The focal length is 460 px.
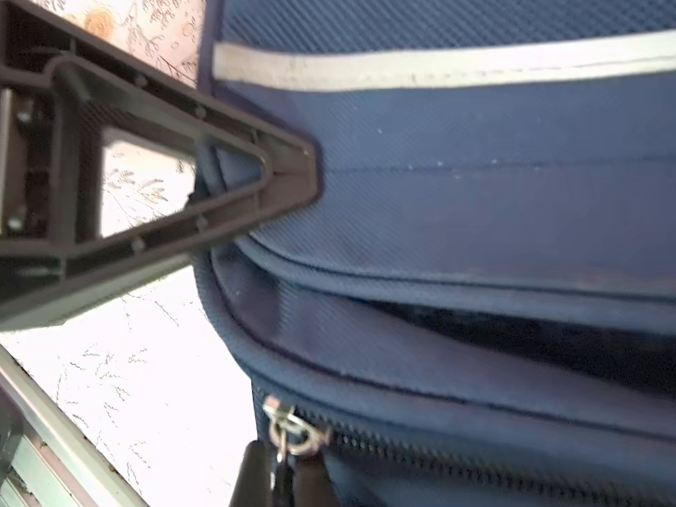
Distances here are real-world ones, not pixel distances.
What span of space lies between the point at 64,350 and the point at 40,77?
10.31 inches

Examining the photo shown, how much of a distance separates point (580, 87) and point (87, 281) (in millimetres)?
110

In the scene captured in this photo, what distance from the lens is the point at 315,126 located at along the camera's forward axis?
11.8cm

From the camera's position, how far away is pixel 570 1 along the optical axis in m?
0.102

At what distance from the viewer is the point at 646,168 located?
0.098 metres

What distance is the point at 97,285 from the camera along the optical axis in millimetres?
94

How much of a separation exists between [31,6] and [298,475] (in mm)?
103

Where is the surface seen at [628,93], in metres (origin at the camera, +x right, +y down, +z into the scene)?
(0.058, -0.031, 0.099)

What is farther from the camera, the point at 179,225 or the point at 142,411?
the point at 142,411

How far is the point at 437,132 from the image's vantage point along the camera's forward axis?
4.35 inches

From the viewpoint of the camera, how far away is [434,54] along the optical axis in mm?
109

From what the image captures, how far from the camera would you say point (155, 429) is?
0.265 meters

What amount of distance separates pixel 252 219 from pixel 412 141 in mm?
42

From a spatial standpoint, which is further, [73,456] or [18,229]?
[73,456]

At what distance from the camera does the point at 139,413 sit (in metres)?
0.270

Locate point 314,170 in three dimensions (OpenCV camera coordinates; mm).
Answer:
(-6, -19, 109)

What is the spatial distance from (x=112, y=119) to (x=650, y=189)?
0.121 meters

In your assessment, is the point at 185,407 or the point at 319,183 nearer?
the point at 319,183

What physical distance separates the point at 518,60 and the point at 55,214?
108mm

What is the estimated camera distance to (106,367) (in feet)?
0.930

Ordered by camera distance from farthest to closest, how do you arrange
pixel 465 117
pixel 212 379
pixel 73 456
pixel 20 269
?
1. pixel 73 456
2. pixel 212 379
3. pixel 465 117
4. pixel 20 269

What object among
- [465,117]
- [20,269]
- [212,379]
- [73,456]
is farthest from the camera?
[73,456]

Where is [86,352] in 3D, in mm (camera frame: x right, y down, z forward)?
(-165, 60, 291)
